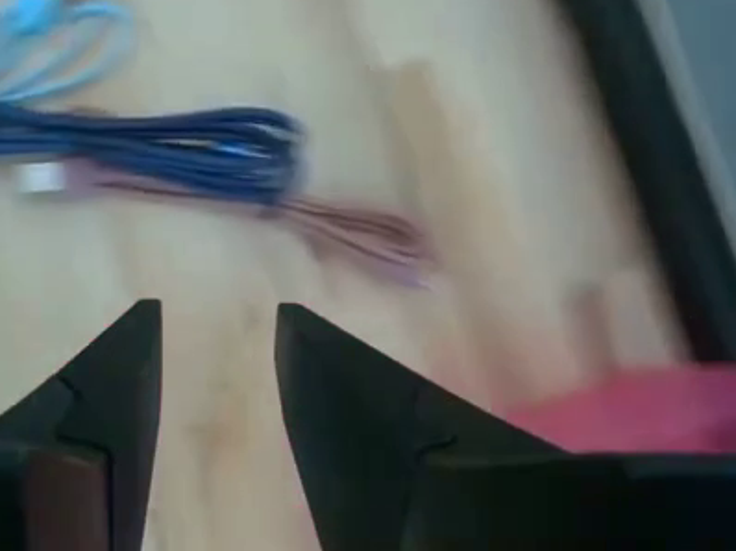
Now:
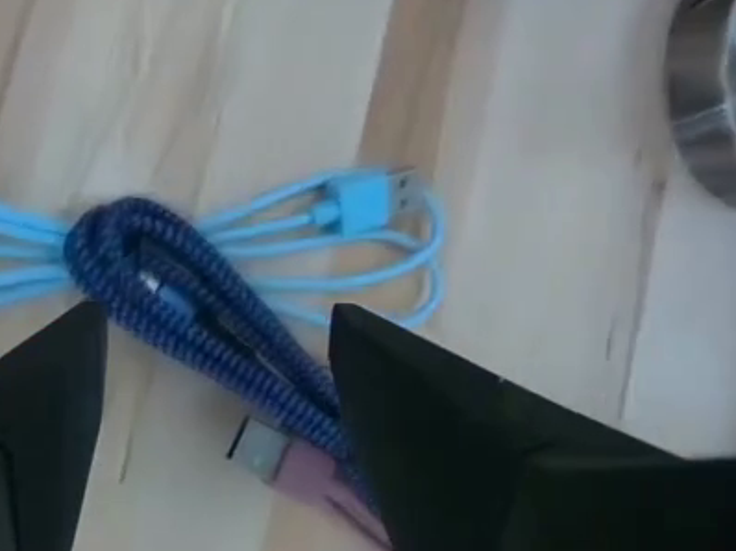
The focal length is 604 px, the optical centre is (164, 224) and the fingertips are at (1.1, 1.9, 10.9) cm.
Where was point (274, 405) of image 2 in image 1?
[31, 144]
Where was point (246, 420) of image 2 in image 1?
[18, 167]
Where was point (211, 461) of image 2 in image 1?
[20, 202]
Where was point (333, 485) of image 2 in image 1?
[96, 173]
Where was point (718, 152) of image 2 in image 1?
out of view
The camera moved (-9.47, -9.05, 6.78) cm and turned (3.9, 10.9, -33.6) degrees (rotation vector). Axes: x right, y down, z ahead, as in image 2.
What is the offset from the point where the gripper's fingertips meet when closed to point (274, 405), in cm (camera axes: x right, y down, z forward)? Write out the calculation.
Match in image 1: (31, 144)
Lens distortion: small
Without the rotation = (31, 144) rotated by (-3.9, -10.9, 33.6) degrees = (-28, 84)
Shift in y = 84 - 405 = -321 px
Pixels from centre = 84 - 224 = -140 px
Depth = (focal length * move down - pixels from centre * move ahead) / shift = (604 * (-9.05) - (-140) * 6.78) / (-321) = (-5466.2 - (-949.2)) / (-321) = -4517 / (-321) = 14.1 cm
Right of the camera = (x - centre x) * depth / focal length = (274 - 164) * 14.1 / 604 = 2.6 cm
Down from the camera = (y - centre y) * depth / focal length = (405 - 224) * 14.1 / 604 = 4.2 cm
From the fingertips = (right, down, depth) - fingertips = (2.6, 4.2, 14.1) - (1.1, 1.9, 10.9) = (1.5, 2.3, 3.2) cm
If I closed now, would that point be between the fingertips? no
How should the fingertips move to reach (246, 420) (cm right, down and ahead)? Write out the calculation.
Match in image 1: (18, 167)
Lens distortion: small
Without the rotation = (18, 167) rotated by (-3.9, -10.9, 33.6) degrees = (-54, 95)
Shift in y = 95 - 420 = -325 px
Pixels from centre = 95 - 224 = -129 px
Depth = (focal length * move down - pixels from centre * move ahead) / shift = (604 * (-9.05) - (-129) * 6.78) / (-325) = (-5466.2 - (-874.62)) / (-325) = -4591.58 / (-325) = 14.1 cm
Right of the camera = (x - centre x) * depth / focal length = (246 - 164) * 14.1 / 604 = 1.9 cm
Down from the camera = (y - centre y) * depth / focal length = (420 - 224) * 14.1 / 604 = 4.6 cm
From the fingertips = (right, down, depth) - fingertips = (1.9, 4.6, 14.1) - (1.1, 1.9, 10.9) = (0.8, 2.7, 3.2) cm
If I closed now, would that point be between the fingertips? no
